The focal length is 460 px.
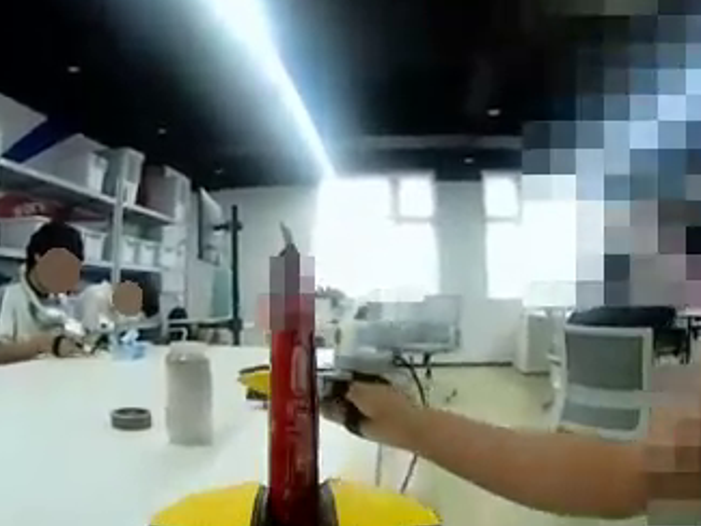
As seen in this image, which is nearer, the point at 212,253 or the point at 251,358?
the point at 251,358

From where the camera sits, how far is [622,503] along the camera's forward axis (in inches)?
13.99

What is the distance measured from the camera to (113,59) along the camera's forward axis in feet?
8.637

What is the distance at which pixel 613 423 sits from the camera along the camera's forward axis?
159.3 centimetres

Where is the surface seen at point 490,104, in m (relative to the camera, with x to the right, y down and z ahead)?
(1.209, -1.341, 3.591)

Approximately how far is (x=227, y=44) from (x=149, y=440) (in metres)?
2.751

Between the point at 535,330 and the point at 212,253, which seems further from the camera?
the point at 535,330

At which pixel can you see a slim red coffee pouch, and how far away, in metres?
(290,421), 0.099 metres

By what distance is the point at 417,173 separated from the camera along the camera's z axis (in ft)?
15.962

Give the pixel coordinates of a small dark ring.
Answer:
(128, 419)

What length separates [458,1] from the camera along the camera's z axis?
2.281m

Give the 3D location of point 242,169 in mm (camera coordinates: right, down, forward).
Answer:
(-1236, -1093, 5101)

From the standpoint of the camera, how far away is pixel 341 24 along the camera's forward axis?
8.463 feet

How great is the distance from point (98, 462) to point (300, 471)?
1.976ft

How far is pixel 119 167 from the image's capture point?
3557mm

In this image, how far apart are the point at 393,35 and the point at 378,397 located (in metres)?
2.723

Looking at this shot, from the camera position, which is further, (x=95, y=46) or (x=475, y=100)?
(x=475, y=100)

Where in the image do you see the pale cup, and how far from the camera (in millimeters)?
[188,393], 662 millimeters

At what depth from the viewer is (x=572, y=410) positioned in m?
1.769

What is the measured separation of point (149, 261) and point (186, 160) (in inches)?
53.78
